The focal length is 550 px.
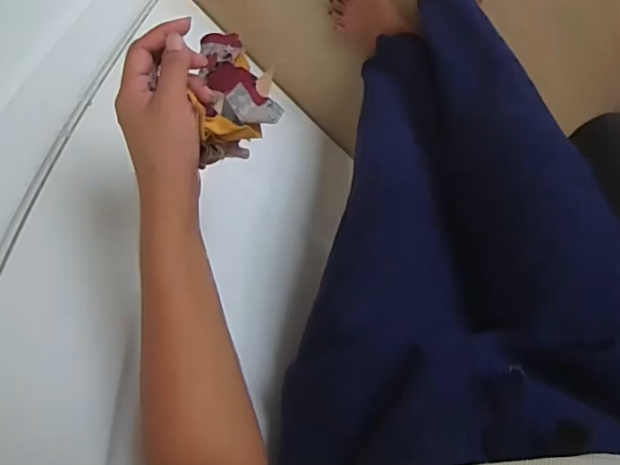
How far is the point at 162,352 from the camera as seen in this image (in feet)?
1.173

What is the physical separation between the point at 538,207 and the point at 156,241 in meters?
0.340

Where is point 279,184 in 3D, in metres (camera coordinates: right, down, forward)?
(-0.045, -0.069, 0.794)

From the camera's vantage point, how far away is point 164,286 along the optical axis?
362mm

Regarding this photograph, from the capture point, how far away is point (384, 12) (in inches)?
32.70

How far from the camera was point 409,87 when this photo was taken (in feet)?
2.291

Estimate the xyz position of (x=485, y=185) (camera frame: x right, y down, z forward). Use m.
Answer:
(0.175, -0.045, 0.529)

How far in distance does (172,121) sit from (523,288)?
0.305 meters

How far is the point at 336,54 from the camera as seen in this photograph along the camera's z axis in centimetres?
92.9

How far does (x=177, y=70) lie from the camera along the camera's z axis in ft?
1.186

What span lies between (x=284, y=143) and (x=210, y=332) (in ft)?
1.760

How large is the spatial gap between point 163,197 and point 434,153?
339 mm

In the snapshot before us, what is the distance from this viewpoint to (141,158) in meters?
0.358

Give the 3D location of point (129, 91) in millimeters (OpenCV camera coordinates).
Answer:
(-129, -93, 361)

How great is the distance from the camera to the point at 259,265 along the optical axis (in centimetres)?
68.8

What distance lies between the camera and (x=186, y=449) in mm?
332
